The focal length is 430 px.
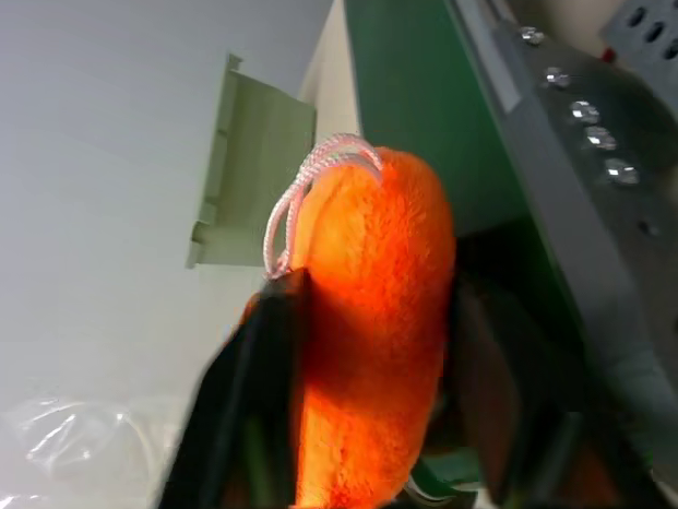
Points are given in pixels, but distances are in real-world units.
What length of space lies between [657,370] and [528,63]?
92 millimetres

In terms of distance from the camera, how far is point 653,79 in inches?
4.75

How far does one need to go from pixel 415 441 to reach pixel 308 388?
0.027m

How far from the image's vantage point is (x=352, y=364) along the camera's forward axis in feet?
0.290

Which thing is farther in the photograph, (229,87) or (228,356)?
(229,87)

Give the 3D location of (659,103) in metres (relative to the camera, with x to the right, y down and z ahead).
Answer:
(0.090, -0.043, 0.120)

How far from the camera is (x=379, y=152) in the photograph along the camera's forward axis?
0.308 feet

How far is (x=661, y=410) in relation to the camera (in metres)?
0.068

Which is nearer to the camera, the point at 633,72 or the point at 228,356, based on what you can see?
the point at 228,356

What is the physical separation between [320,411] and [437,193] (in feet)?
0.176

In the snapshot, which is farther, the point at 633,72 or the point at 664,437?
the point at 633,72

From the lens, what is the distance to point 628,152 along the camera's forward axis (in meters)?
0.106

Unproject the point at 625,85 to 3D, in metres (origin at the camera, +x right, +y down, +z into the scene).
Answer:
(0.089, -0.053, 0.133)

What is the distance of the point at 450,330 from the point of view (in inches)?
3.78

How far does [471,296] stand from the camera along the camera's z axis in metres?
0.087

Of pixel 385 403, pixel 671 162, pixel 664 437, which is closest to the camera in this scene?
pixel 664 437

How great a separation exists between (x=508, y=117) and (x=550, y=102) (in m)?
0.011

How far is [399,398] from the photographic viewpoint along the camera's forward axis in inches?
3.54

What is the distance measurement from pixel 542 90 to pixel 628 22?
0.048m

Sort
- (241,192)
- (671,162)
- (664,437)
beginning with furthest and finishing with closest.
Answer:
(241,192)
(671,162)
(664,437)

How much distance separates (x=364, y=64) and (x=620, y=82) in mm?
157

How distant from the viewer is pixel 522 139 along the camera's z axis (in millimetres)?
109

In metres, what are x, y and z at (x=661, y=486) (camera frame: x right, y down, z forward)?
(0.046, 0.034, 0.061)
